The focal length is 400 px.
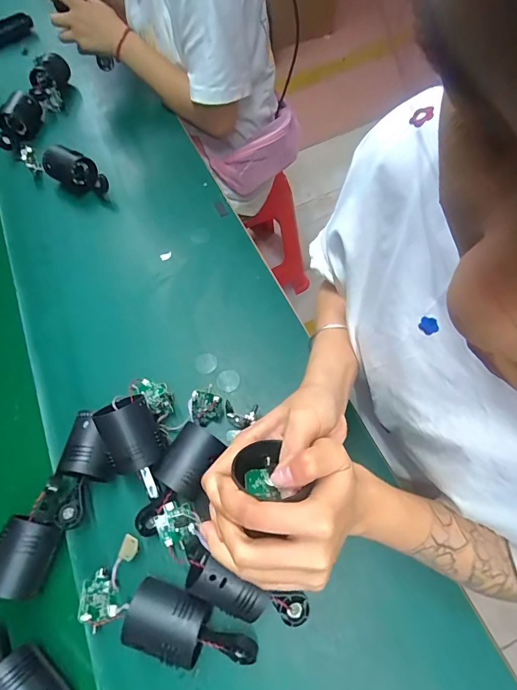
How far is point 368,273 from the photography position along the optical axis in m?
0.299

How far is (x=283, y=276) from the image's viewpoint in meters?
1.345

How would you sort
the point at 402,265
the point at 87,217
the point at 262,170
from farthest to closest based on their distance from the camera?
the point at 262,170, the point at 87,217, the point at 402,265

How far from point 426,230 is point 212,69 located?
0.594 meters

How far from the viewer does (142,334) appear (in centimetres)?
54.1

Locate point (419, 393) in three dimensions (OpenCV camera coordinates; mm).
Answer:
(125, 37, 305)

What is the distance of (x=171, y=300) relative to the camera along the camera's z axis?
0.556 metres

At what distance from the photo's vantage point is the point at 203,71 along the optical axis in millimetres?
669

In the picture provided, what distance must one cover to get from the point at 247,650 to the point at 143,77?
0.917 meters

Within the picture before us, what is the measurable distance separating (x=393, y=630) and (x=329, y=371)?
29.8cm

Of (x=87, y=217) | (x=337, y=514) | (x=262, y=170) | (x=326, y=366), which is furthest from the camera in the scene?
(x=262, y=170)

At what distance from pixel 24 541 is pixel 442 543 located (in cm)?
38.4

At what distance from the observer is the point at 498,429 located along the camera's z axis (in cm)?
25.9

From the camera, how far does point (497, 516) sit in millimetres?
277

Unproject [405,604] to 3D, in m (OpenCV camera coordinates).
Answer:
(0.159, 0.280, 0.426)

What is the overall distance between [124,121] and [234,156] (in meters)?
0.221

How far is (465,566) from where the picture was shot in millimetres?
330

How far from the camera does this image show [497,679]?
0.362m

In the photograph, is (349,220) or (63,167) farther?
(63,167)

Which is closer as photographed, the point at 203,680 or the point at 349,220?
the point at 349,220

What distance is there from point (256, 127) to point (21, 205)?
1.677ft

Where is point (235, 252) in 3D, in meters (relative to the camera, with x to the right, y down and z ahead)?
(-0.034, -0.139, 0.594)

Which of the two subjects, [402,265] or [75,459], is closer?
[402,265]
